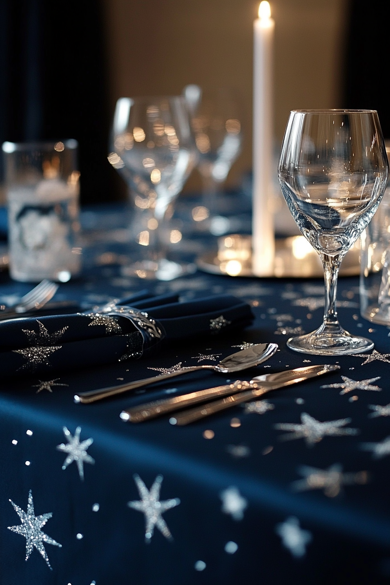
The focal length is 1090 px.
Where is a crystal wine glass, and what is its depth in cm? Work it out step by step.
Position in the image: (153, 173)
Edge pixels: (152, 98), (157, 278)
Size in the image = √((157 - 152)² + (278 - 98)²) = 180 px
Actual size ≈ 21.7 cm
Depth = focal length · actual size / size in the image = 1090 · 21.7 / 180 = 131.4 cm
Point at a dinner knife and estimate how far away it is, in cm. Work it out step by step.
Position in the image: (221, 391)
Edge pixels: (120, 416), (337, 367)
Size in the image = √((337 - 120)² + (416 - 367)²) = 222 px
Actual size ≈ 15.9 cm
Depth = focal length · actual size / size in the image = 1090 · 15.9 / 222 = 78.1 cm
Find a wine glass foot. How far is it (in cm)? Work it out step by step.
Position in the image: (330, 343)
Edge pixels: (287, 343), (373, 344)
Size in the image = √((373 - 287)² + (344 - 343)²) = 86 px
Actual size ≈ 7.2 cm
Depth = focal length · actual size / size in the image = 1090 · 7.2 / 86 = 91.3 cm
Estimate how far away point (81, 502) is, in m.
0.750
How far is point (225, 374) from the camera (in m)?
0.839
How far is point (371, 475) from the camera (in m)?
0.664
